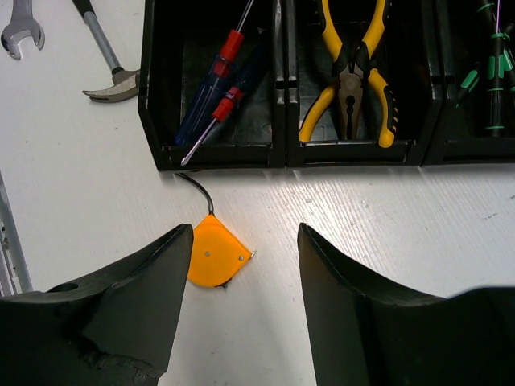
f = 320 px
Query: Suppose the robot is aiming for the pliers at <352, 71> but is positioned above the wrench at <22, 26> by mistake. To fix this, should it move left or right?
Result: right
Query: If this image is rotated 90 degrees clockwise, would the pliers at <352, 71> end up above or below the gripper?
Result: below
